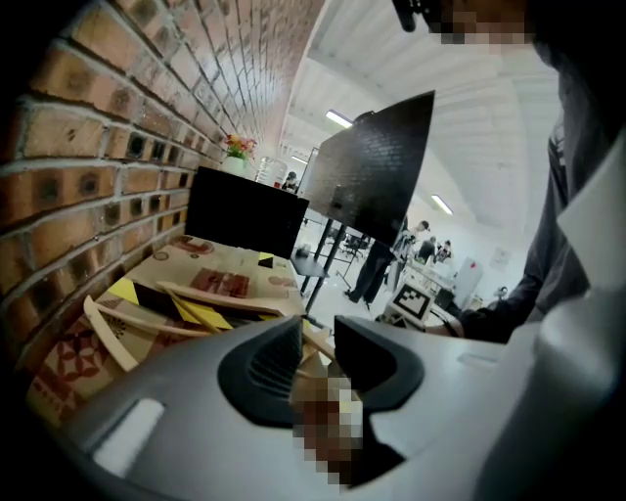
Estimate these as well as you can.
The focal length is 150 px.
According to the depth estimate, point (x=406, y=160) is 485 mm from the camera.
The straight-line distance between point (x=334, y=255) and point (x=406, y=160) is 768 mm.
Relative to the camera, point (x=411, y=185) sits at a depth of 463 mm.
